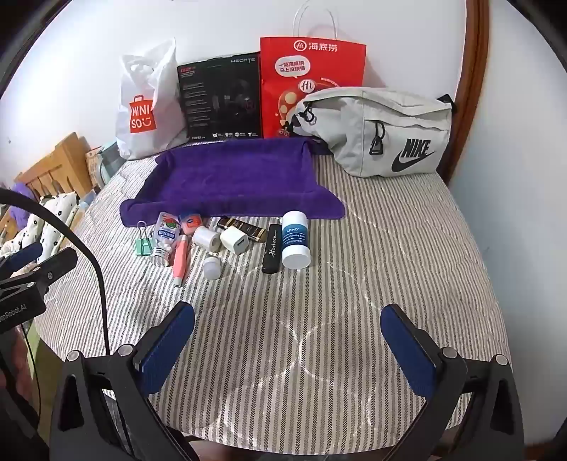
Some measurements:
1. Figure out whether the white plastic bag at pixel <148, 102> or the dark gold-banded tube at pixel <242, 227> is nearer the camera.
dark gold-banded tube
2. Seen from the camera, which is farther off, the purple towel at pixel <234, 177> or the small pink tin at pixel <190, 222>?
purple towel
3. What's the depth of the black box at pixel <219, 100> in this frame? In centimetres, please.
43.8
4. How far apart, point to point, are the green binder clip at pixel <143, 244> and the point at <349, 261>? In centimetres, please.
31.6
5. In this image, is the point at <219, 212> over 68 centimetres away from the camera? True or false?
False.
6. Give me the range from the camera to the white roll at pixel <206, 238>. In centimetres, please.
28.7
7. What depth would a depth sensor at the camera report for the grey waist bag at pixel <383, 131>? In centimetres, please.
32.4
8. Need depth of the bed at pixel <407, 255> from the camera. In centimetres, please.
29.9
